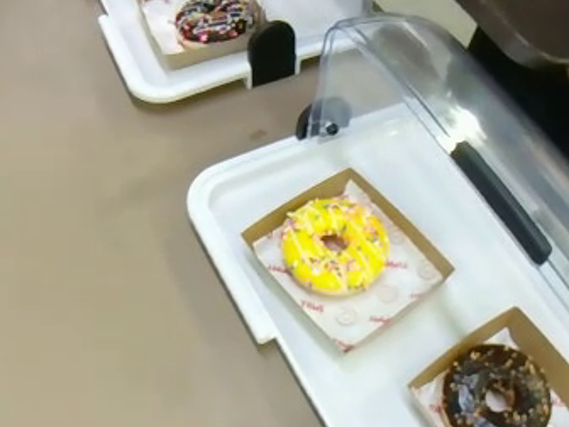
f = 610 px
Prompt: the yellow donut @ (334,238), width
Give it in meters.
Response: 0.092

